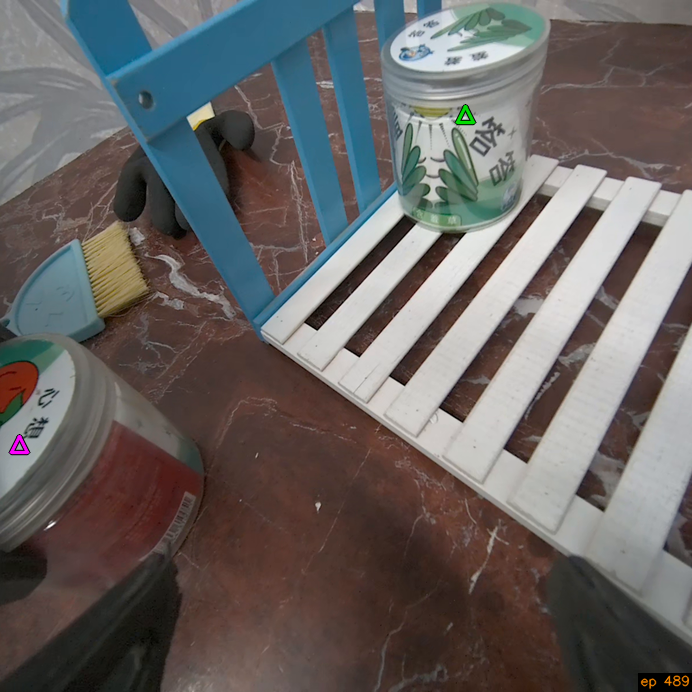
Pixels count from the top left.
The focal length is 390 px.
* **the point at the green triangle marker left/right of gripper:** Right.
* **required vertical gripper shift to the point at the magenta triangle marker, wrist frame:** 0.2 cm up.
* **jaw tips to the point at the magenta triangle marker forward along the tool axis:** 4.1 cm.
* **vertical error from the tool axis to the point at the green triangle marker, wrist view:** 9.9 cm up.
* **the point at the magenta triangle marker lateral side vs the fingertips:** Left.
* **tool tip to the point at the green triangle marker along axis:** 15.7 cm.
